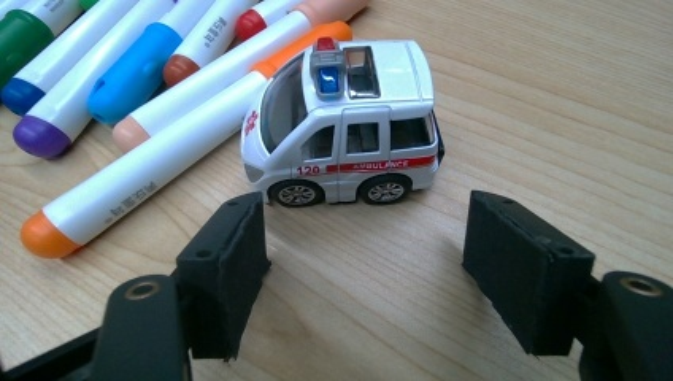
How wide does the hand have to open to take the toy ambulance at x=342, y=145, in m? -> 0.058m
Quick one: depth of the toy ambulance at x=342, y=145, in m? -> 0.096m
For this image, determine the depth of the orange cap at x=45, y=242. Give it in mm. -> 102mm
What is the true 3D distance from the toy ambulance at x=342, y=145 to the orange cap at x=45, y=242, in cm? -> 9.3cm
